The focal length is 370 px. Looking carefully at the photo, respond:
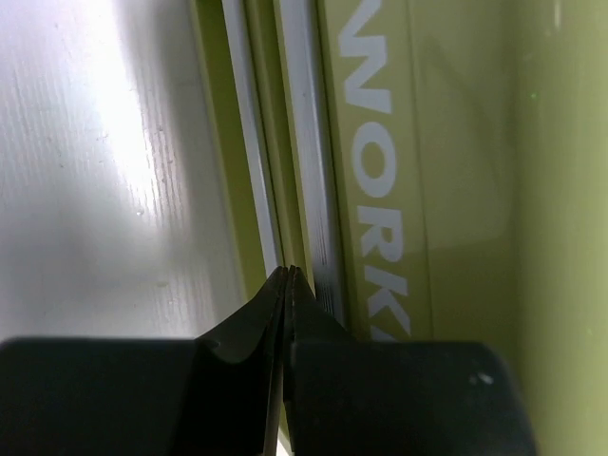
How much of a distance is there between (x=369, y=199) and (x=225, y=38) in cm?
14.9

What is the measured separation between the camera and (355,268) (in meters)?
0.10

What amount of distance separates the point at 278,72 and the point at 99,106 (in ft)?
0.38

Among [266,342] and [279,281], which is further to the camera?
[279,281]

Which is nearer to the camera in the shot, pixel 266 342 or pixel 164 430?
pixel 164 430

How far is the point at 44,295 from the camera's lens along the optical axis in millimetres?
198

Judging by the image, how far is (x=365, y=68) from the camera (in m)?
0.08

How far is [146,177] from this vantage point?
21.2 cm

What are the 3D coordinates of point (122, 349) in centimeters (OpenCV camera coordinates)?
(-1.6, 1.0, 3.3)

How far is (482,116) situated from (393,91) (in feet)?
0.07

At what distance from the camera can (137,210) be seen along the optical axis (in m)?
0.21

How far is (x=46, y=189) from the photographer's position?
0.629 feet

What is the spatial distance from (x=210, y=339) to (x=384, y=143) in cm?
5.7

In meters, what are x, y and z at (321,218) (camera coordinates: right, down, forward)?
(0.005, -0.004, 0.111)

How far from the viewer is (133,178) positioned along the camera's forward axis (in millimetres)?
209

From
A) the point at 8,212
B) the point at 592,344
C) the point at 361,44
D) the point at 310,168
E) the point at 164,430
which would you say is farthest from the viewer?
the point at 8,212

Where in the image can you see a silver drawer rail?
(306,142)

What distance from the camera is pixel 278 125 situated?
0.15 meters
